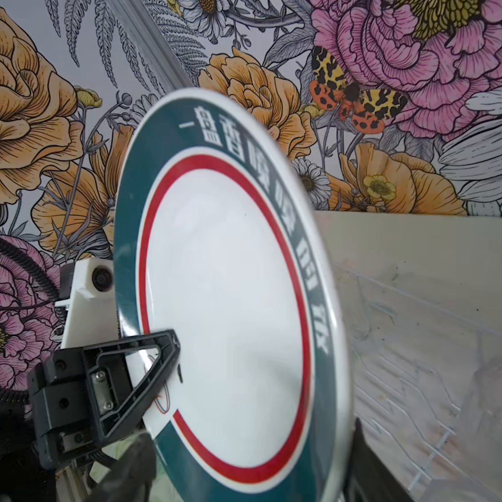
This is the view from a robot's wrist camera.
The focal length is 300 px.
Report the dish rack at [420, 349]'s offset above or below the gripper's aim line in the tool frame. Down: 17.7 centimetres
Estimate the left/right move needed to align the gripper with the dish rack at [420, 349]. Right: 24.0 centimetres
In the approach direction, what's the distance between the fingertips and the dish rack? Around 25.7 centimetres
